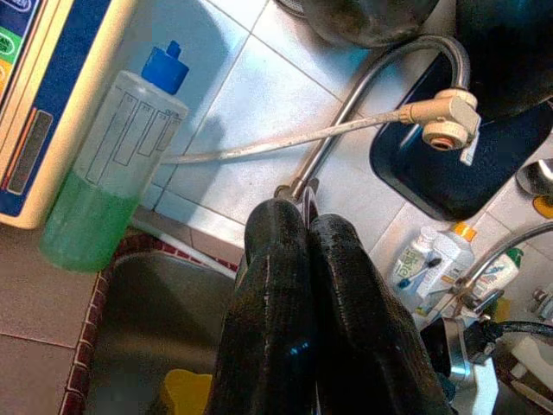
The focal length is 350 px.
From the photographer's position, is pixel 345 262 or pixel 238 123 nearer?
pixel 345 262

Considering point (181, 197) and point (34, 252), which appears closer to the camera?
point (34, 252)

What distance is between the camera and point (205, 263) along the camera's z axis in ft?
1.499

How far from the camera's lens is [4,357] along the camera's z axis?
21.0 centimetres

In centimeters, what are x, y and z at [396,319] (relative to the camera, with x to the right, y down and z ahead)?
(2.0, 2.0, 6.1)

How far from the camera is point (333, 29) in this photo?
38.8 cm

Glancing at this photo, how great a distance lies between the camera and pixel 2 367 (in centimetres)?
20.6

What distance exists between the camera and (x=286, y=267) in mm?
66

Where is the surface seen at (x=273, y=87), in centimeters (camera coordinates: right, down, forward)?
(-0.9, -16.4, 47.7)

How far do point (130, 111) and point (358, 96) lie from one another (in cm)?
32.6

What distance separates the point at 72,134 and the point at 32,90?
0.037 meters

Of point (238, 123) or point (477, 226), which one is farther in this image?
point (477, 226)

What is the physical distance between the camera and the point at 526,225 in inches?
29.39

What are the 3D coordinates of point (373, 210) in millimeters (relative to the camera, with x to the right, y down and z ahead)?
(166, 5, 619)

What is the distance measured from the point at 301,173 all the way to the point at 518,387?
2.455 ft

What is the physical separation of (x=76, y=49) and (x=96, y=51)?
1.2 centimetres

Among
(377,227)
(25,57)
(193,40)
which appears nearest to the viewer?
(25,57)

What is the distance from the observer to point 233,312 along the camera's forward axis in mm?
63

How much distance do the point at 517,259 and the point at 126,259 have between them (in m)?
0.748

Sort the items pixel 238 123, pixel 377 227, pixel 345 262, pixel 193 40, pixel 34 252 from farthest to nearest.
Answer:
pixel 377 227, pixel 238 123, pixel 193 40, pixel 34 252, pixel 345 262

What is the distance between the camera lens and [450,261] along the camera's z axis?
62.3 centimetres

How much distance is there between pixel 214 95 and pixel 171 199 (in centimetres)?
15.7

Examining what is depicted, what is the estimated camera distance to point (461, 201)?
60.6 centimetres
